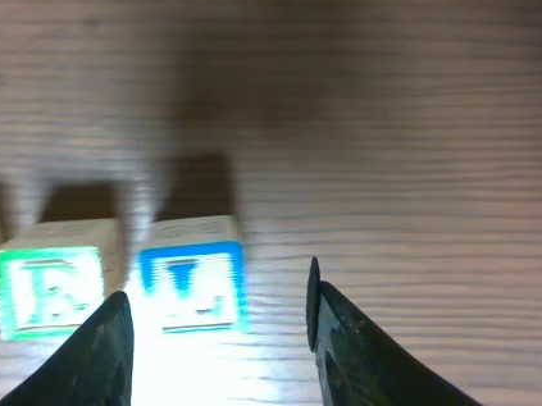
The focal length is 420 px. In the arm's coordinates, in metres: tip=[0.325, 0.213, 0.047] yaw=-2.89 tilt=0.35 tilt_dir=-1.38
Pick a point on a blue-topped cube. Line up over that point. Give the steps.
Blue-topped cube: pixel (192, 264)
Going straight down, the gripper lands at: (210, 286)
Error right in the picture ≈ -0.006 m
Error up in the picture ≈ 0.007 m
Picture right, in the arm's axes = (cos(yaw), sin(yaw)) = (cos(-2.89), sin(-2.89)) = (-0.969, -0.249)
Picture up, in the arm's axes = (-sin(yaw), cos(yaw)) = (0.249, -0.969)
Move = error right × picture right + error up × picture up = -0.006 × (-0.969, -0.249) + 0.007 × (0.249, -0.969) = (0.008, -0.005) m
Goal = tip + move = (0.325, 0.213) + (0.008, -0.005) = (0.333, 0.208) m
Length of the move = √(0.008² + (-0.005)²) = 0.009 m
Lined up to begin with (within 0.02 m)? 0.009 < 0.02, so yes
